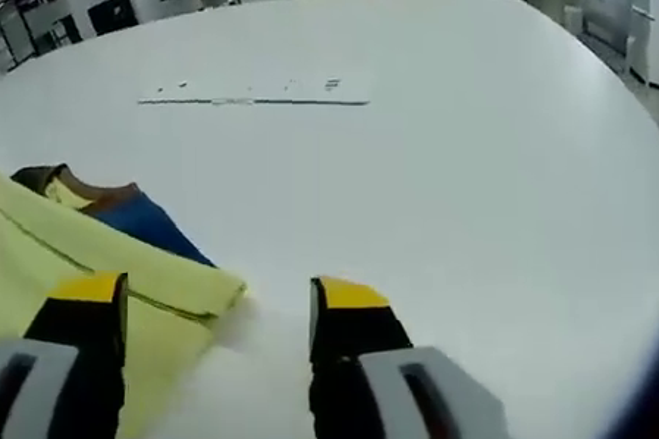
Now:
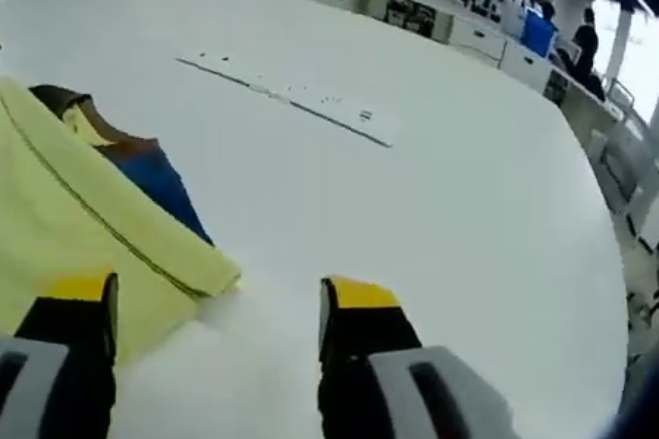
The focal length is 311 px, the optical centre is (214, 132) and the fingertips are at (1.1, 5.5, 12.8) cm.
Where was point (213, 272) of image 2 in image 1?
[212, 291]
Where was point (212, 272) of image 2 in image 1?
[210, 292]
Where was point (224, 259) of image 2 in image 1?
[221, 275]
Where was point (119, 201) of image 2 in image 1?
[108, 251]
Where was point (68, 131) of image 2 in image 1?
[51, 203]
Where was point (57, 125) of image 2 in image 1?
[41, 201]
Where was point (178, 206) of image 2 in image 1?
[166, 238]
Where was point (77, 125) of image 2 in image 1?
[59, 196]
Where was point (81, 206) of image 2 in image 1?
[75, 267]
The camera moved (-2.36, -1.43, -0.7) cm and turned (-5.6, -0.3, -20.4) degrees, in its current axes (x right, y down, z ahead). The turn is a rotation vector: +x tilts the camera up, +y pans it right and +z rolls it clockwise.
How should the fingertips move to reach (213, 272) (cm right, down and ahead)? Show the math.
Same point in image 1: (212, 291)
Lens distortion: too large to triangulate
Depth ≈ 15.8 cm
Right of the camera ≈ 0.0 cm
Down from the camera ≈ 7.6 cm
Offset = (right, down, depth) − fingertips = (0.0, 7.6, 15.8) − (1.1, 5.5, 12.8) = (-1.1, 2.1, 3.0) cm
Between the fingers? no
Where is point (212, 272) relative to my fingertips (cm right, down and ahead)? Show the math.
Same point in image 1: (210, 292)
Lens distortion: too large to triangulate
Depth ≈ 15.8 cm
Right of the camera ≈ -0.1 cm
Down from the camera ≈ 7.6 cm
Offset = (right, down, depth) − fingertips = (-0.1, 7.6, 15.8) − (1.1, 5.5, 12.8) = (-1.2, 2.1, 3.0) cm
Between the fingers? no
